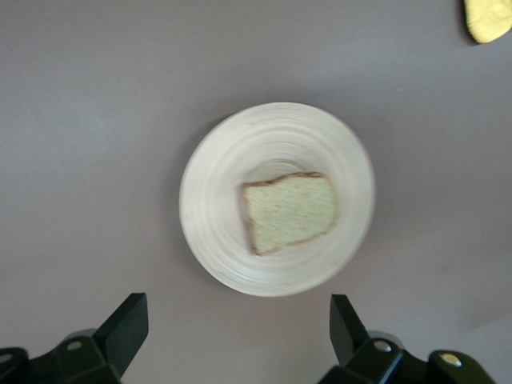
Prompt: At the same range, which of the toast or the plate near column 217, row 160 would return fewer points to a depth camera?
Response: The toast

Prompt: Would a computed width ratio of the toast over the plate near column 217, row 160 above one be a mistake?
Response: Yes

